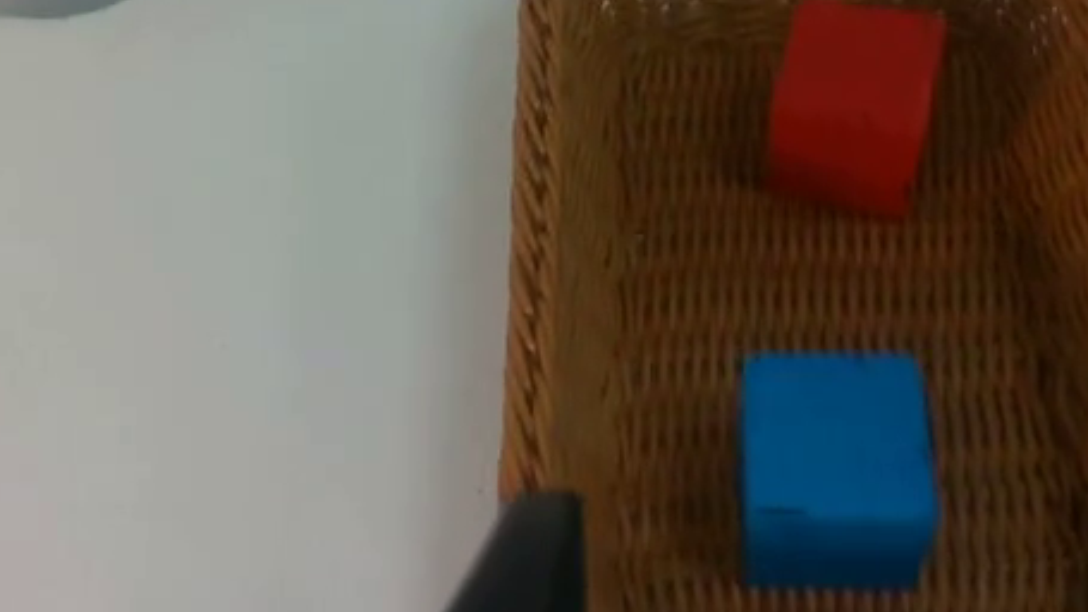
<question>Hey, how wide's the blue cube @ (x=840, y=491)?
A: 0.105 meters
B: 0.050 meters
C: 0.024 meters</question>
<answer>B</answer>
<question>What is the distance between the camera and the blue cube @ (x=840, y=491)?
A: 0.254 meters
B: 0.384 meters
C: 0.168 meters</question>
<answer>B</answer>
